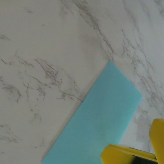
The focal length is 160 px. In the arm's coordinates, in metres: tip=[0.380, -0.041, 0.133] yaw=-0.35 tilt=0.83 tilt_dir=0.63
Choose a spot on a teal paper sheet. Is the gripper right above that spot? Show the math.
Teal paper sheet: pixel (96, 126)
Going straight down, the gripper lands at: (16, 111)
Error right in the picture ≈ 0.126 m
Error up in the picture ≈ -0.027 m
Picture right, in the arm's axes = (cos(yaw), sin(yaw)) = (cos(-0.35), sin(-0.35)) = (0.939, -0.343)
Picture up, in the arm's axes = (-sin(yaw), cos(yaw)) = (0.343, 0.939)
Move = error right × picture right + error up × picture up = 0.126 × (0.939, -0.343) + (-0.027) × (0.343, 0.939) = (0.109, -0.069) m
New position = tip + move = (0.380, -0.041) + (0.109, -0.069) = (0.489, -0.110) m
Length of the move = √(0.109² + (-0.069)²) = 0.129 m
Lined up (within 0.02 m)? 0.129 ≥ 0.02, so no
